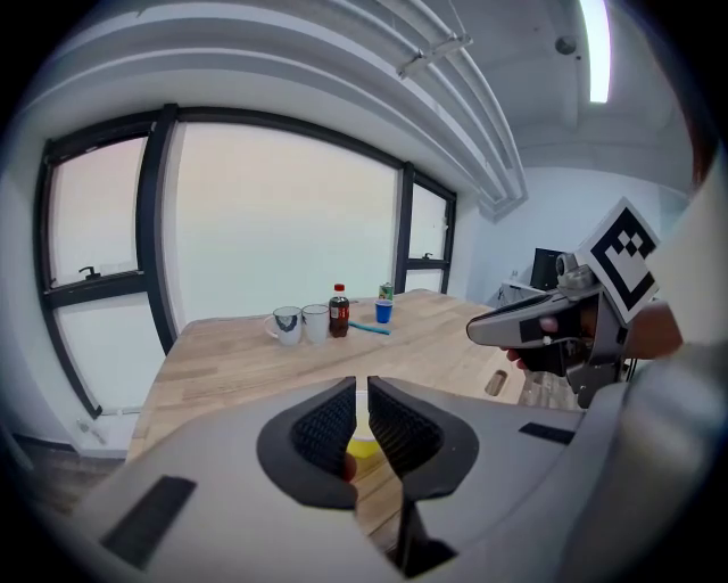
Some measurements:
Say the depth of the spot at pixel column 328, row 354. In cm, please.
42.2
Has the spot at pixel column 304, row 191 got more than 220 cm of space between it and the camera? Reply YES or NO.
NO
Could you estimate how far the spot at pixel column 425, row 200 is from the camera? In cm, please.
157.2
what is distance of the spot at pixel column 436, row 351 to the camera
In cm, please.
45.6
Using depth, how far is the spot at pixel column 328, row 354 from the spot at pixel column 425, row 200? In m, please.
1.755
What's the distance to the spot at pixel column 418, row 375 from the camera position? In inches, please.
14.1
